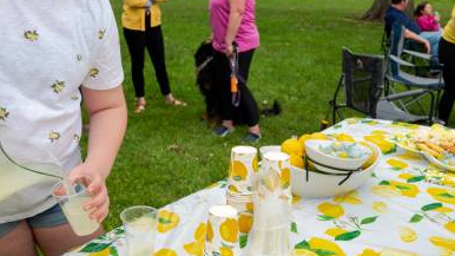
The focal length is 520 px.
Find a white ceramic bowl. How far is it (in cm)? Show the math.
Pixel: (330, 181)
Edge pixels: (292, 189), (376, 164)
Size in the image = sqrt((376 - 292)**2 + (189 - 164)**2) = 88 px
Real size ~ 19.0 cm
Depth = focal length * real size / size in the image = 520 * 19.0 / 88 = 112.3 cm
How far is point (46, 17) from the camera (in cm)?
87.3
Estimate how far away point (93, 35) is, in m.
0.942
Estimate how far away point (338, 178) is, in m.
1.128
